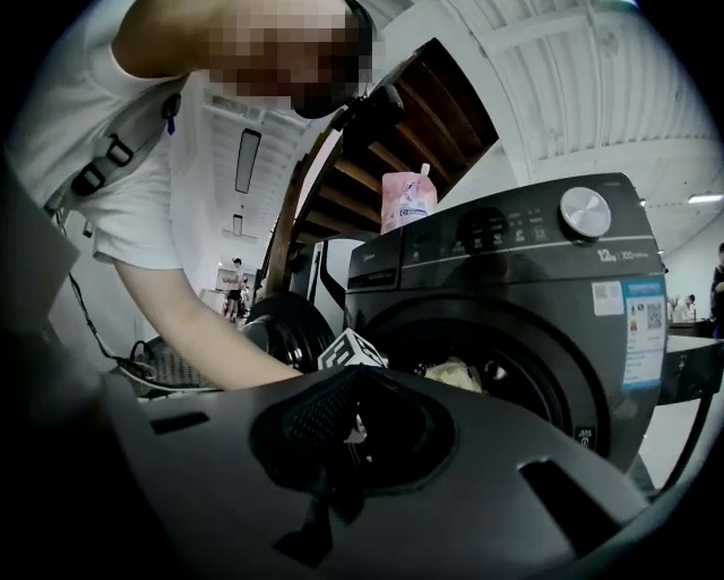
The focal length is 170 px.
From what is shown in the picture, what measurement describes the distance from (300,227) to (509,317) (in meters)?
1.704

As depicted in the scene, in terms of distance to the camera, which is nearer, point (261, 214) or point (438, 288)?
point (438, 288)

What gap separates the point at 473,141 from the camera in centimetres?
121.1

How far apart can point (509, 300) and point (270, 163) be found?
288.3 centimetres

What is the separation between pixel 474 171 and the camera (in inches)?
55.92

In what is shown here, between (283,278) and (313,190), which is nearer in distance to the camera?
(313,190)

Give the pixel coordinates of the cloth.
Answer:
[455, 373]

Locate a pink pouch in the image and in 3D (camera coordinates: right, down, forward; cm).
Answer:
(407, 198), at (12.8, -23.3, 42.7)

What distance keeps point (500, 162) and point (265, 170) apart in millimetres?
3029

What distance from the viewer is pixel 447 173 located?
154.4 centimetres

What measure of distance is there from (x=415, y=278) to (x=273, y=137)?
2.443m

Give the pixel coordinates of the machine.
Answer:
[509, 318]

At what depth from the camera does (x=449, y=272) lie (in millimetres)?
233

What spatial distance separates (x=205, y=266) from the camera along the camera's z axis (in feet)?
9.681

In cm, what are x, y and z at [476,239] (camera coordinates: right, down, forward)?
(16.1, -6.2, 20.6)

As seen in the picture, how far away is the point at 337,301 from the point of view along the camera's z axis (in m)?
0.715

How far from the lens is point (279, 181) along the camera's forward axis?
2.326m

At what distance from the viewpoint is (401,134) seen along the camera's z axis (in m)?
1.101

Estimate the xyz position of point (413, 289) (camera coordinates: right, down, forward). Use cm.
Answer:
(8.9, 0.9, 28.2)

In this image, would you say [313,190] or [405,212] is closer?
[405,212]
